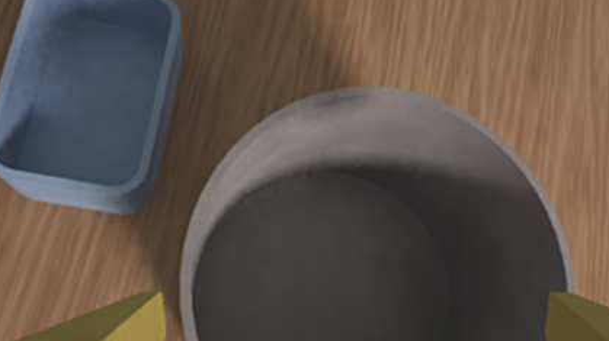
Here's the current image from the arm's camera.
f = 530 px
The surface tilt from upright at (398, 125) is 0 degrees.
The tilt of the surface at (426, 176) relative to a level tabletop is 90 degrees.
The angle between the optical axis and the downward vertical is 21 degrees.
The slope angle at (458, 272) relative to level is 90 degrees.
